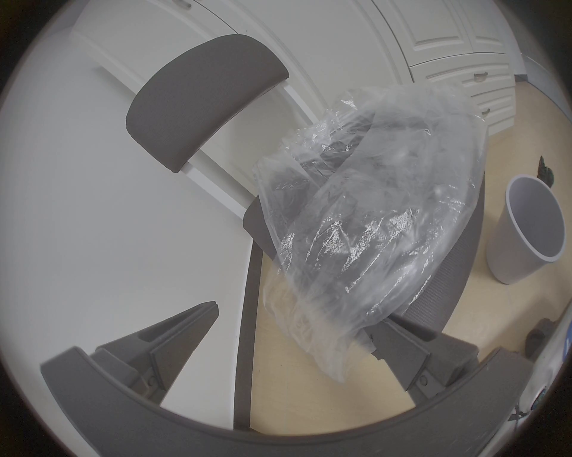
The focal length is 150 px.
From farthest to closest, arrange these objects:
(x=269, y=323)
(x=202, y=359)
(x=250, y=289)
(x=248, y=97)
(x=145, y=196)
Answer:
(x=250, y=289) → (x=269, y=323) → (x=145, y=196) → (x=202, y=359) → (x=248, y=97)

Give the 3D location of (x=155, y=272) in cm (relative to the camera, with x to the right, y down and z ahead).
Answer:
(-46.2, 15.3, 43.6)

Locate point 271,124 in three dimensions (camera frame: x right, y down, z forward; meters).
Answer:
(-0.051, -0.365, 0.472)

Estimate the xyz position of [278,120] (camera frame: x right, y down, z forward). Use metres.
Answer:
(-0.025, -0.371, 0.462)

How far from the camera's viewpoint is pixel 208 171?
0.590m

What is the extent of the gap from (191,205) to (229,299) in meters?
0.477

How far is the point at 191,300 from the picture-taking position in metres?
0.505

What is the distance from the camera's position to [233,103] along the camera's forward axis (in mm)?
263

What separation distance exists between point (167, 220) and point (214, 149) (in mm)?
346

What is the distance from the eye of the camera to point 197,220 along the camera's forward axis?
66.3cm

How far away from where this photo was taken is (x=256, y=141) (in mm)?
522

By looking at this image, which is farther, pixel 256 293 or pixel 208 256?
pixel 256 293

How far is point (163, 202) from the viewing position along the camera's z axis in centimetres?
54.1

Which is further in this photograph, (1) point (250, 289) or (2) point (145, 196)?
(1) point (250, 289)

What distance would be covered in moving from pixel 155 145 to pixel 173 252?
0.440 m

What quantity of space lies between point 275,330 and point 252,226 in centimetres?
54.7

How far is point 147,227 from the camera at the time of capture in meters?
0.459

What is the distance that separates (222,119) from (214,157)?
0.339 m

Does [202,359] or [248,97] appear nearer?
[248,97]

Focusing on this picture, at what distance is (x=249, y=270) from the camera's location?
32.08 inches

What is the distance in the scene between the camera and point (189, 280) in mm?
533

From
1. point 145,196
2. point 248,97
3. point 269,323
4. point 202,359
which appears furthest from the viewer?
point 269,323

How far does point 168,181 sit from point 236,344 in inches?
31.13
